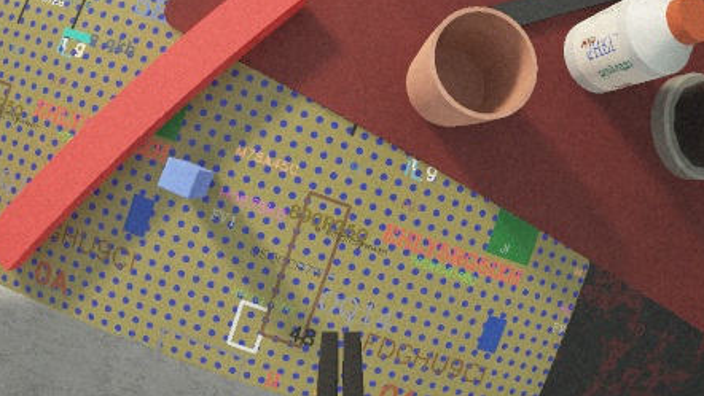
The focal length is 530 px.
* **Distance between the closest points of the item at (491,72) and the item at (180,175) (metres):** 0.138
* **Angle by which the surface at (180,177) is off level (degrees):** 0
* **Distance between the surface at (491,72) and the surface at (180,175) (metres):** 0.213
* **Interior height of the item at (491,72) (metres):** 0.071
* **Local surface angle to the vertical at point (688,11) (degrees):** 89
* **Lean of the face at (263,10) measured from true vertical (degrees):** 90
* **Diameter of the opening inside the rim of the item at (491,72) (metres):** 0.060
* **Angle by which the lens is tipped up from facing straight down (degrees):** 7
